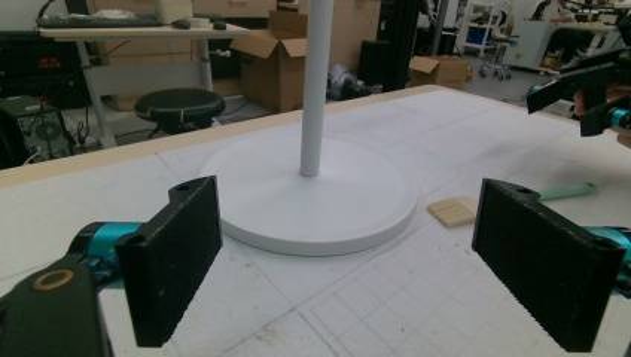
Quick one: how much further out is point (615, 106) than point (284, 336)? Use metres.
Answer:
0.104
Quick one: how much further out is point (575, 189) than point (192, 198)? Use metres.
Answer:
0.245
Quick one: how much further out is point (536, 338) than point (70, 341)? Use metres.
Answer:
0.138
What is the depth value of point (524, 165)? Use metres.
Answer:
0.388
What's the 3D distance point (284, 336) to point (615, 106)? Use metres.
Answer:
0.332
